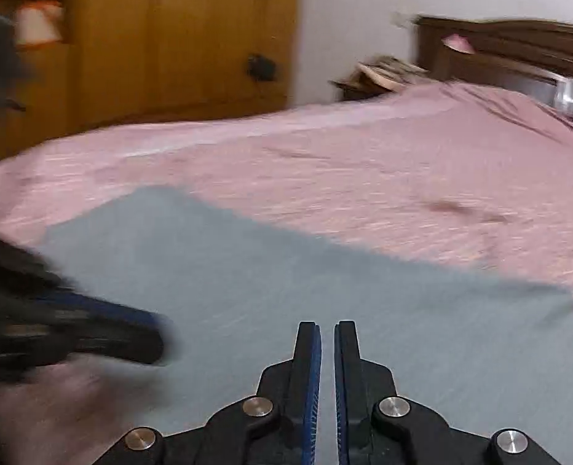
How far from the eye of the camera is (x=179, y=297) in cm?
24.7

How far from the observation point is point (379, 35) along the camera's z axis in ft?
6.983

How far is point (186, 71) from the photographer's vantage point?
1.984m

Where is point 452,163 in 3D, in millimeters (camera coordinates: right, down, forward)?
(266, -112, 556)

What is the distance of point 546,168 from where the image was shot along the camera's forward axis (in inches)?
23.68

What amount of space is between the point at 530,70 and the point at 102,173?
1.946 metres

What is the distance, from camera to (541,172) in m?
0.566

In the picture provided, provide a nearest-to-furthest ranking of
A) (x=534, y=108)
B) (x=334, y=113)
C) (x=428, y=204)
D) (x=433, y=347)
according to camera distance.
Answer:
(x=433, y=347)
(x=428, y=204)
(x=334, y=113)
(x=534, y=108)

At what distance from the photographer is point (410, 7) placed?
6.291 ft

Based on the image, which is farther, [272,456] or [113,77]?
[113,77]

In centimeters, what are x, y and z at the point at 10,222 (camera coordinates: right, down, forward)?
(-30.1, -1.1, 32.6)

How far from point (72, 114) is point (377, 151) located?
1.692 meters

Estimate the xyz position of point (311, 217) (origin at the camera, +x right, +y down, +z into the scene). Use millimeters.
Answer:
(24, -15, 362)

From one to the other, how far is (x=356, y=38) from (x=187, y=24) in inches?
43.47

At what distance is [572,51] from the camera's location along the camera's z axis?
4.343 feet

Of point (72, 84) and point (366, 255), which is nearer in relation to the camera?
point (366, 255)

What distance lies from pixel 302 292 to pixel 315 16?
262.8cm

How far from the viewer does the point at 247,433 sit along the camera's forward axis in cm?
7.0

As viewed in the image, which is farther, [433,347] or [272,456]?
[433,347]

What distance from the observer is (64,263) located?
27.1 centimetres

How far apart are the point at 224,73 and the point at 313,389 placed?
2376 millimetres

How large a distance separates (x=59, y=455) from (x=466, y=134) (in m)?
0.879

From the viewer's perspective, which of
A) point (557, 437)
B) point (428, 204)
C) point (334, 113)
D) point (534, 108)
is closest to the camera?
point (557, 437)
